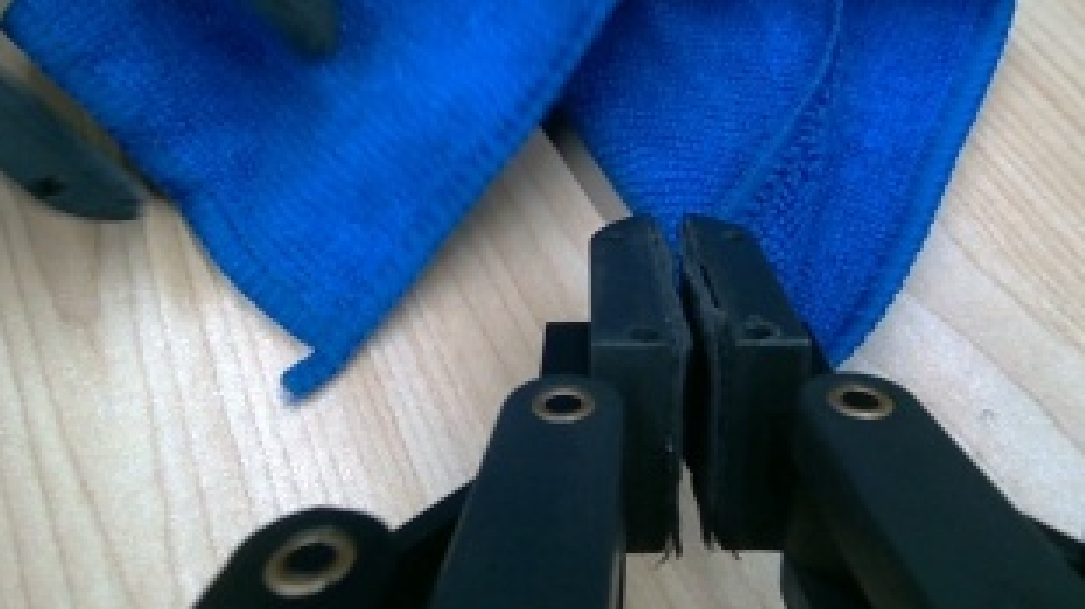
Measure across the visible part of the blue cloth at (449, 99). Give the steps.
True size ~ 15.6 cm
Edges: (78, 99), (978, 99)
Apparent size = 978 - 78 = 900 px
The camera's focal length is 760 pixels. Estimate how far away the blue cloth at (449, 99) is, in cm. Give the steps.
Depth = focal length * true size / apparent size = 760 * 15.6 / 900 = 13.2 cm
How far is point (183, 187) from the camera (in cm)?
12.7
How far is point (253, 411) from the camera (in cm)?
11.6
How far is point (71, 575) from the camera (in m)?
0.105
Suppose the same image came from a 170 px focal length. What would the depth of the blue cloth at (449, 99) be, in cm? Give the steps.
Depth = focal length * true size / apparent size = 170 * 15.6 / 900 = 2.9 cm
